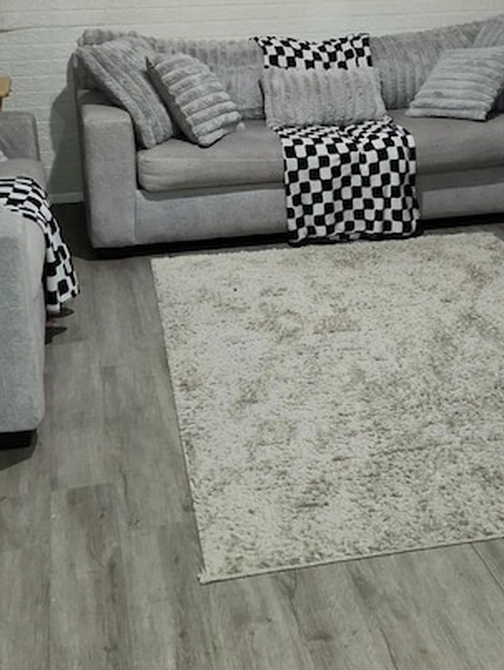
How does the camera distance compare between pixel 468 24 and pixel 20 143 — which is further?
pixel 468 24

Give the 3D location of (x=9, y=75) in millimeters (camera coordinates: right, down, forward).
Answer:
(-1222, -1308, 4604)

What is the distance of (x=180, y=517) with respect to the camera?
7.36 feet

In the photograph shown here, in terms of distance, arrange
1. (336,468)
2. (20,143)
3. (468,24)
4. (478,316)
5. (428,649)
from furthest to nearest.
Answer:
(468,24), (20,143), (478,316), (336,468), (428,649)

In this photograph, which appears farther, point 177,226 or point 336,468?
point 177,226

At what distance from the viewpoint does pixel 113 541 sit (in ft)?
7.14

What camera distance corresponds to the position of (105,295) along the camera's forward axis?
3603mm

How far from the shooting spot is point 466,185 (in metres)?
4.10

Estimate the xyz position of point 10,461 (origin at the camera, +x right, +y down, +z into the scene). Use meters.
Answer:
(-0.62, 0.32, 2.51)

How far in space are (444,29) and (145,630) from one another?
371 centimetres

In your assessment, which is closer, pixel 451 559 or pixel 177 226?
pixel 451 559

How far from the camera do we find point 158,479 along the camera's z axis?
2396 millimetres

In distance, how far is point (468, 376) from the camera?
2795 millimetres

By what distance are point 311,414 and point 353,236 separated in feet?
5.16

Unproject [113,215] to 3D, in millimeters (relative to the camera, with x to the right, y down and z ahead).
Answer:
(-574, -504, 3862)

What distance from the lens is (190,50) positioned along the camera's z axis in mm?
4406

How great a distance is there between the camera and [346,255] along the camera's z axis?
12.6 ft

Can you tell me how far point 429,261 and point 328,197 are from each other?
542mm

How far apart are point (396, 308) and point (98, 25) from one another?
2.35m

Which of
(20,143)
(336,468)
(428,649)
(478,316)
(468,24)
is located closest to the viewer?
(428,649)

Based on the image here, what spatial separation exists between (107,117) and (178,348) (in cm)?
124

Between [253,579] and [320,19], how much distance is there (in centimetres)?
355

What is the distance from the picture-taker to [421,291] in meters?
3.43
